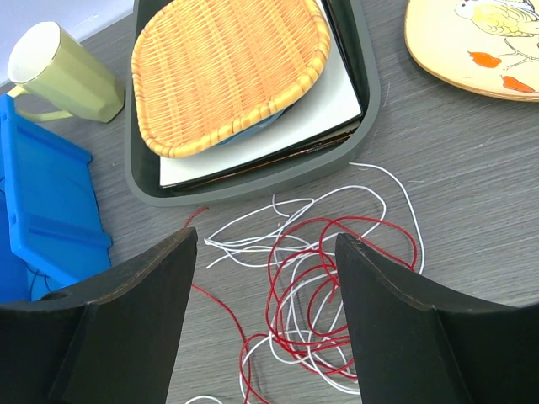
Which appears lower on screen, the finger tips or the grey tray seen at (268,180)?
the finger tips
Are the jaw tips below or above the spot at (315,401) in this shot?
above
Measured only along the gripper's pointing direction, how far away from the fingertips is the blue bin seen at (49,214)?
12.0cm
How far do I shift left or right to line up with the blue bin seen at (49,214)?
left 22.3cm
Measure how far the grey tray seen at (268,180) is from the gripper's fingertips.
12.1cm
